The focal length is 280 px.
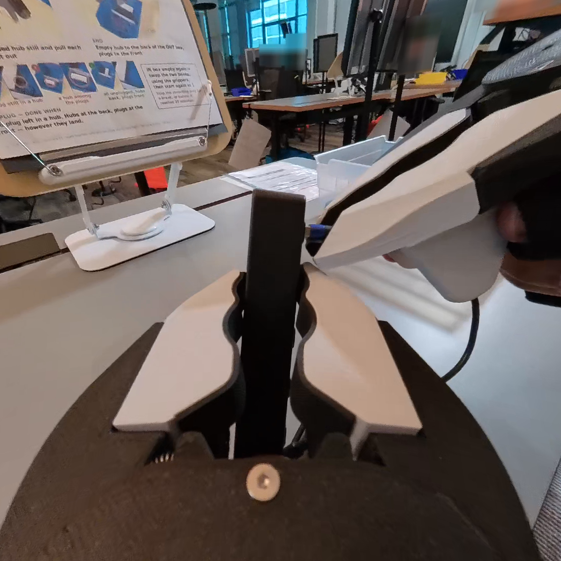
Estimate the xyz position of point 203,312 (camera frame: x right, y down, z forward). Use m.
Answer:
(-0.027, 0.011, 0.097)

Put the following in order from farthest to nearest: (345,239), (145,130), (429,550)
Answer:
(145,130) > (345,239) > (429,550)

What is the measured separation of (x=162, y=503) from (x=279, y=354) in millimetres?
73

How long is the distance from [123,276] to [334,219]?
35.5 cm

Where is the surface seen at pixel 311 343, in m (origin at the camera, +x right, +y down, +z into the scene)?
(0.009, 0.019, 0.085)

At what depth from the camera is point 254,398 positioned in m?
0.115

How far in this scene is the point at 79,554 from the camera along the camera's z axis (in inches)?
1.53

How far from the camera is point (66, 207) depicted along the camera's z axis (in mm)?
2652

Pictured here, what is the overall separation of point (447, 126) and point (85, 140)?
1.232ft

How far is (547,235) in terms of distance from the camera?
9.6cm

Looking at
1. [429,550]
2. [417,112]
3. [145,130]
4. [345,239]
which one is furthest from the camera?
[417,112]

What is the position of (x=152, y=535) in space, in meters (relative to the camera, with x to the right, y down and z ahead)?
(-0.020, 0.040, 0.041)

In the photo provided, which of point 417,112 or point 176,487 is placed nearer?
point 176,487

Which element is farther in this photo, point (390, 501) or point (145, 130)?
point (145, 130)

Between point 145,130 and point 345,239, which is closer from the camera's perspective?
point 345,239

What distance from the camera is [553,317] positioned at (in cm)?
30.0

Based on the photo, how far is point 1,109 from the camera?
28.4 cm

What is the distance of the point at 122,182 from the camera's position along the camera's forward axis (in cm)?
336.2

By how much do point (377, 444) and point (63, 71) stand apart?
457 millimetres

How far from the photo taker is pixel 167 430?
0.060 m

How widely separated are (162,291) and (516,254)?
34.3 centimetres

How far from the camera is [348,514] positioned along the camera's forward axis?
1.78 inches

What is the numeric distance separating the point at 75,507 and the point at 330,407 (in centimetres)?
5.3
